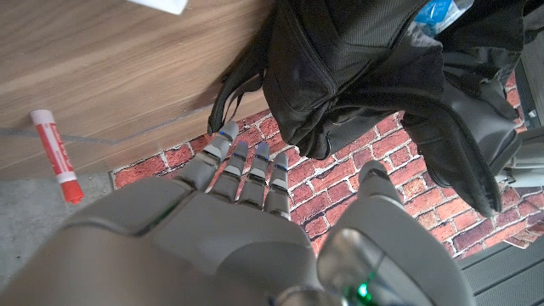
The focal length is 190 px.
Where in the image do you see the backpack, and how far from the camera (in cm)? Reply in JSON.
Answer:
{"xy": [365, 68], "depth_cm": 18.8}

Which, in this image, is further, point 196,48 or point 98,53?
point 196,48

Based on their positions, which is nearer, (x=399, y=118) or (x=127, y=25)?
(x=127, y=25)

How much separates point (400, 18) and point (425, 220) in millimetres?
905

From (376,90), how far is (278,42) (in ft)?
0.42

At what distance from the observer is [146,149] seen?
23.83 inches

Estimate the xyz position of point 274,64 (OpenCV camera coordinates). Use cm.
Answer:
(-0.1, -11.8, 25.2)

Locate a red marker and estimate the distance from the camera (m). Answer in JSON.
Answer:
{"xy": [55, 153], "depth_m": 0.245}

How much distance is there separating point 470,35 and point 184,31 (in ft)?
1.41

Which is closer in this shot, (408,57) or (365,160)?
(408,57)

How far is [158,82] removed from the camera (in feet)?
0.95

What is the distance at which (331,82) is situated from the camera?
0.20 metres

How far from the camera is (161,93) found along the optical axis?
321 millimetres

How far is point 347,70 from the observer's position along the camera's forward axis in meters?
0.19

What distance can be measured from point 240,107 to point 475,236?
1.06m

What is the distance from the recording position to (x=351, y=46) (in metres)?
0.16

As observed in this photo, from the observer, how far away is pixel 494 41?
0.28m

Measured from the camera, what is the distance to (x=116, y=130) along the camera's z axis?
0.39 m

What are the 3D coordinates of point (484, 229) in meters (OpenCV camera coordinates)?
(0.872, 0.269, 0.788)
